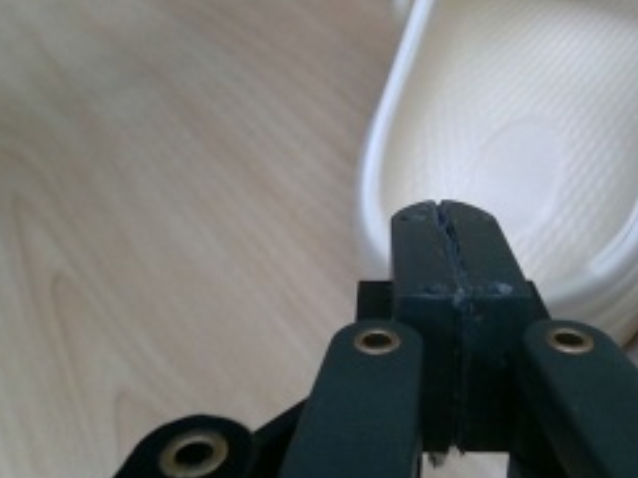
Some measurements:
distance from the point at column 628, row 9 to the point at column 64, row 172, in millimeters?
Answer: 228 millimeters
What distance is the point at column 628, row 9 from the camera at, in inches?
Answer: 7.1 inches
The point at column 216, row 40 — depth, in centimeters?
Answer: 27.2 centimeters
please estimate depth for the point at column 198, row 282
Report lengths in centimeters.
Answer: 20.4 centimeters
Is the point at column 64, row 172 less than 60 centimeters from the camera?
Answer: yep
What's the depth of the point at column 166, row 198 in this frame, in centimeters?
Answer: 22.8 centimeters
